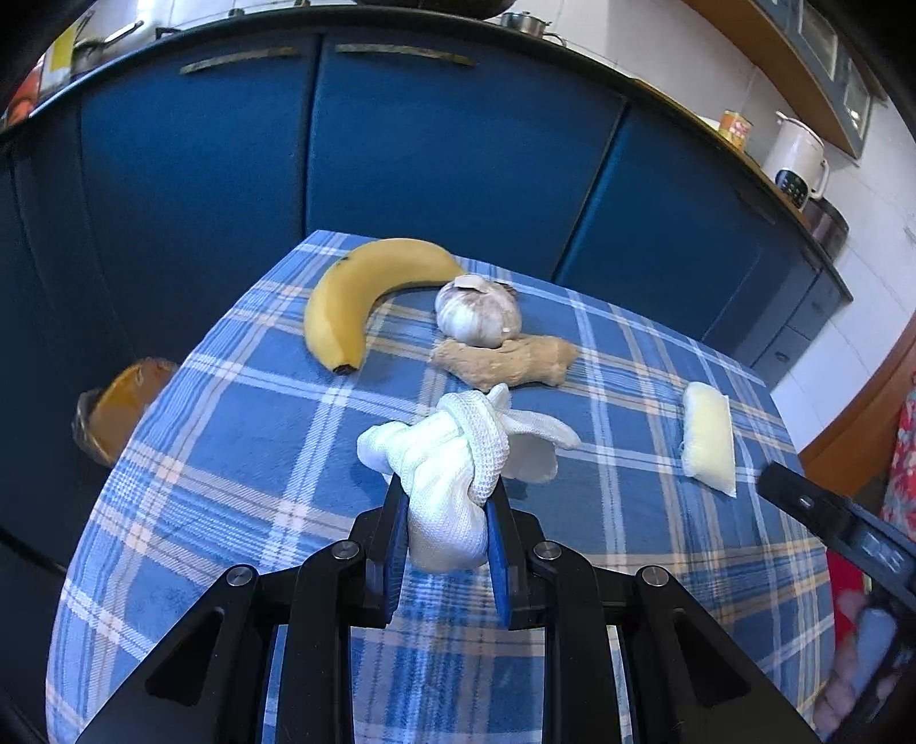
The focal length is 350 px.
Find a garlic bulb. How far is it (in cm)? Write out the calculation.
Position in the image: (478, 309)
Edges: (435, 299), (522, 324)
Size in the image = sqrt((522 - 435)^2 + (324 - 299)^2) = 91 px
Real size: about 5.6 cm
Distance = focal length * real size / size in the image = 350 * 5.6 / 91 = 21.5 cm
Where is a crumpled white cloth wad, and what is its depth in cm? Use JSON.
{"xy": [451, 475], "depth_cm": 10.0}
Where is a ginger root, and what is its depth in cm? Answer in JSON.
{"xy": [507, 360], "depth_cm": 19.5}
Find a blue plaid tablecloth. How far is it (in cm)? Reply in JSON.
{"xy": [240, 469], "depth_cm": 13.7}
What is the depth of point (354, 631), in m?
0.106
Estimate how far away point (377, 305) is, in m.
0.231
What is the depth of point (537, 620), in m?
0.065
